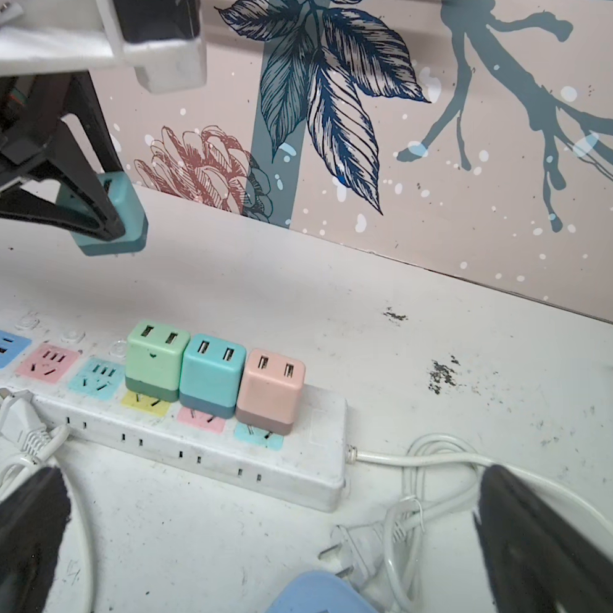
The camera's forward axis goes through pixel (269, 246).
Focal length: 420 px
- Please provide the x, y, z coordinates, in centimetres, of the white power strip in a frame centered at the closed fingertips of the gripper and aligned with the camera (x right, y forward, z up).
= (1.4, 17.6, -8.4)
